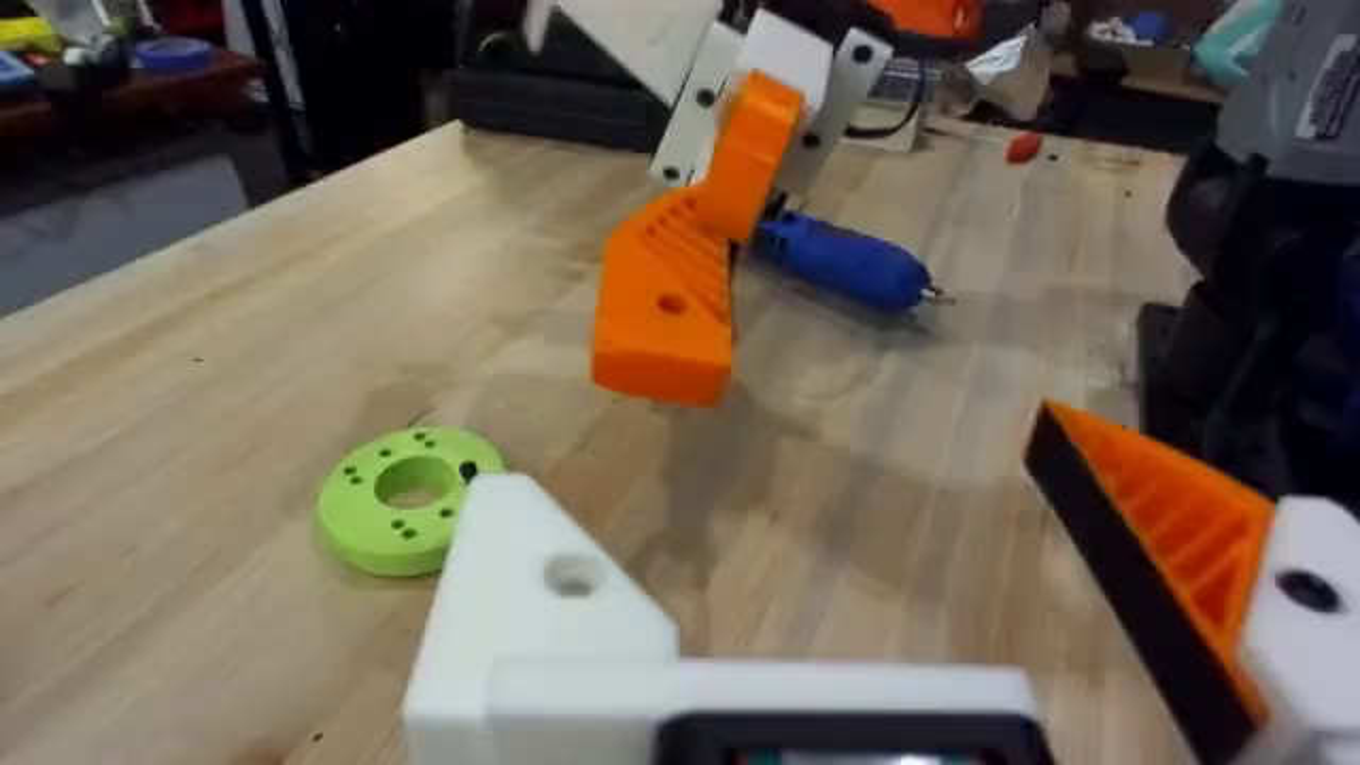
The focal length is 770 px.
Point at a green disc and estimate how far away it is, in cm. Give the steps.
Position in the image: (389, 502)
Endpoints: (355, 565), (443, 429)
Span in pixels = √((443 − 355)² + (565 − 429)²) = 162 px
True span ≈ 8.2 cm
Distance = focal length × true span / span in pixels = 770 × 8.2 / 162 = 39.0 cm
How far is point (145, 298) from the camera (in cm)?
54.7
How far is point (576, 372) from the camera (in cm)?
48.9
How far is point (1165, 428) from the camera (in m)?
0.44
